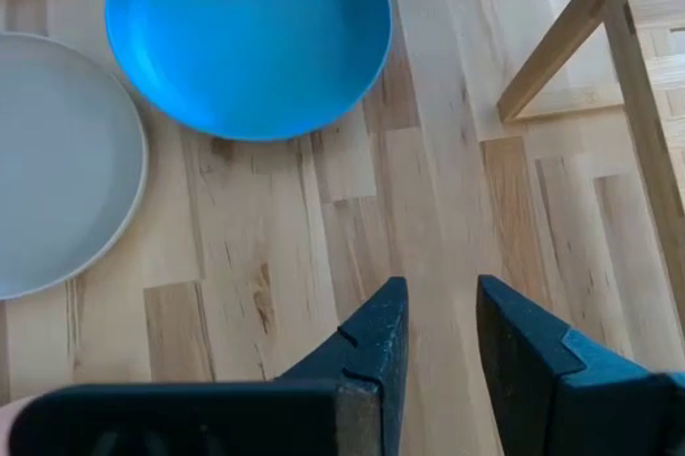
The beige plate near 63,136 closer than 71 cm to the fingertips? Yes.
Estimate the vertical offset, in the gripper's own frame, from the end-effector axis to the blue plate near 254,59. Up by 6.0 cm.
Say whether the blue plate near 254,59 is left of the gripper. Yes.
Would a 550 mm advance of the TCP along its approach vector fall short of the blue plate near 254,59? No.
